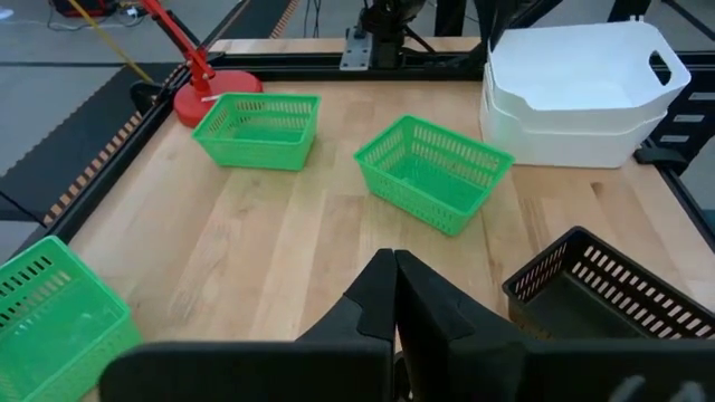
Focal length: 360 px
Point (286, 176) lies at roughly 492 millimeters from the camera.
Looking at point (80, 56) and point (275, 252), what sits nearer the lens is point (275, 252).
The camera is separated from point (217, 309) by 364 millimeters.
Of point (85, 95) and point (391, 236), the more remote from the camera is point (85, 95).
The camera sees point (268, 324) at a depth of 351 millimeters.
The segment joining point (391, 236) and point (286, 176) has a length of 172 millimeters.
